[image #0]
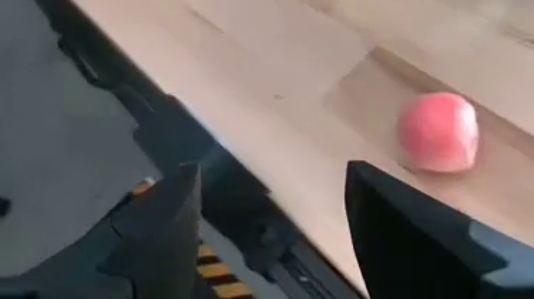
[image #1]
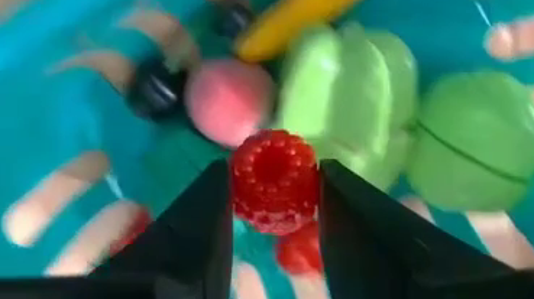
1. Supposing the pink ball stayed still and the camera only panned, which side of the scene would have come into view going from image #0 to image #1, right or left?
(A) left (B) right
(B)
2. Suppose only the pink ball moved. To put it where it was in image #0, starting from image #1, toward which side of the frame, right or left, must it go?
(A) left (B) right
(B)
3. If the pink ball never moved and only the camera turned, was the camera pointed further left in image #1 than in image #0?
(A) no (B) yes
(A)
